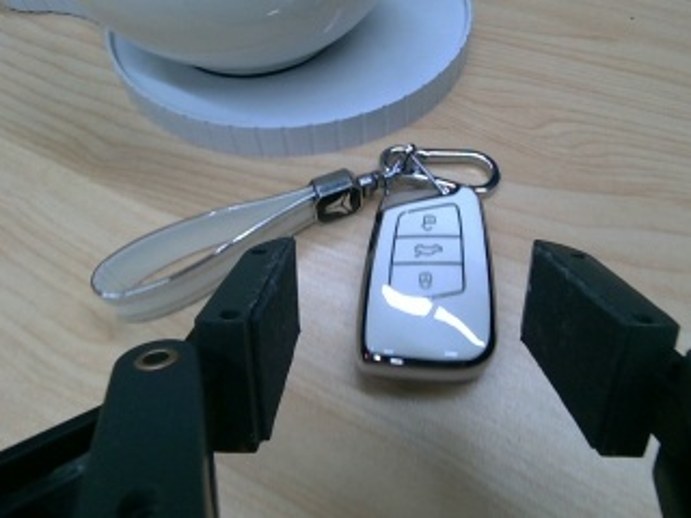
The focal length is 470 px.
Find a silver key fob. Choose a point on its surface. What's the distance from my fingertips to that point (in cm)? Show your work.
Where the fingertips would meet: at (409, 286), depth ≈ 11.2 cm
Silver key fob: at (426, 326), depth ≈ 13.2 cm
Forward = object depth − fingertip depth = 13.2 − 11.2 = 2.0 cm
Right of the fingertips ≈ 0.6 cm
Down from the fingertips ≈ 1.3 cm
Straight-line distance = √(forward² + right² + down²) = √(2.0² + 0.6² + 1.3²) = 2.5 cm
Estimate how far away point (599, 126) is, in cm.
19.8
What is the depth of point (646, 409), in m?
0.071
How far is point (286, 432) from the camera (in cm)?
13.2
